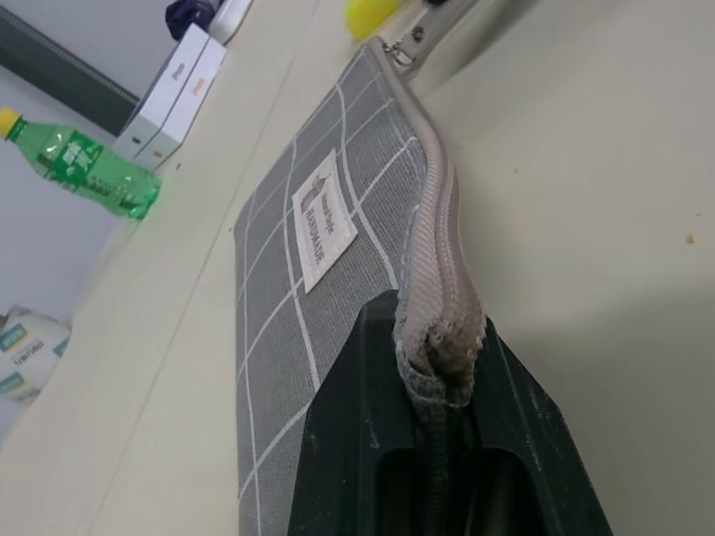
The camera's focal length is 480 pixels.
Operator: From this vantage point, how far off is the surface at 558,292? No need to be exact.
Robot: 108 mm.
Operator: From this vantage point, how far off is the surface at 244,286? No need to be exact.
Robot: 196 mm.
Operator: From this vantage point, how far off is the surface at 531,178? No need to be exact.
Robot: 130 mm.
